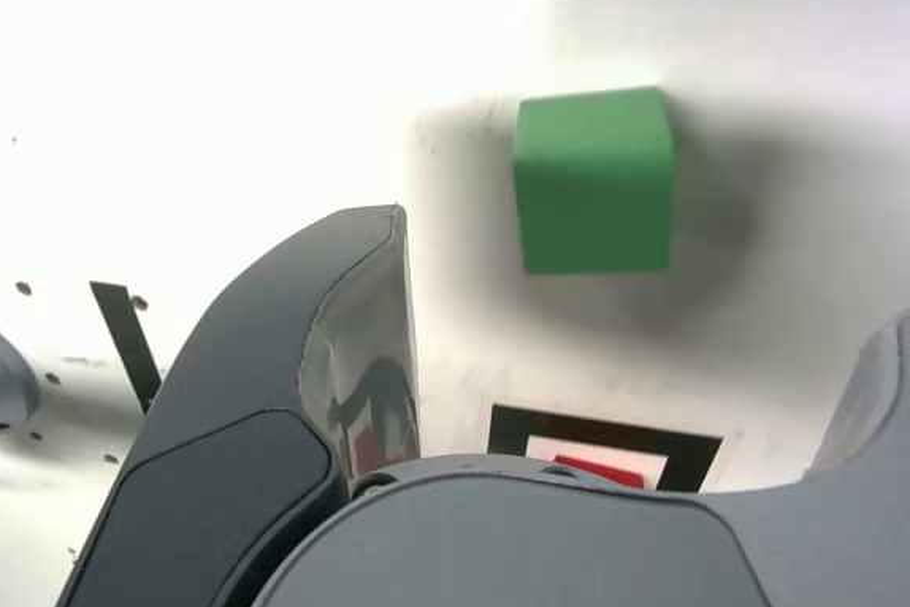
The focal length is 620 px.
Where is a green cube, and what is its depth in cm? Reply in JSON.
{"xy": [593, 179], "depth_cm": 16.2}
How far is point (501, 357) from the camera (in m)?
0.260
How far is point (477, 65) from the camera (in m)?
0.190
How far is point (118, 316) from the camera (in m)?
0.299
